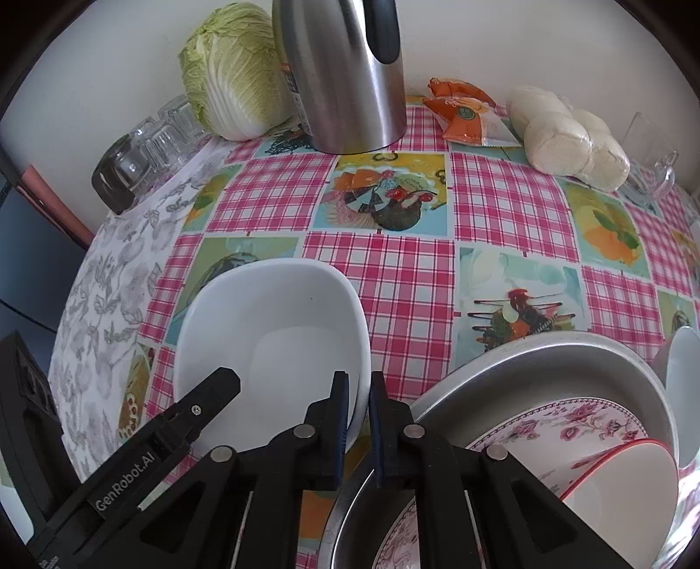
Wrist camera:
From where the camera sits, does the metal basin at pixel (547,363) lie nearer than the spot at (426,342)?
Yes.
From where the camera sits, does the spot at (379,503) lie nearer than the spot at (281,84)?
Yes.
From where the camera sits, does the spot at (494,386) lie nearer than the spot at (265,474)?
No.
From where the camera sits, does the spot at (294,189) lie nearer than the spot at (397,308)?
No.
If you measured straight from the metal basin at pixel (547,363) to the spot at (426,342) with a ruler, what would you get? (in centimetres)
That's roughly 8.2 centimetres.
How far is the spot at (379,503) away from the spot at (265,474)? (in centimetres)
My estimate is 6.7 centimetres.
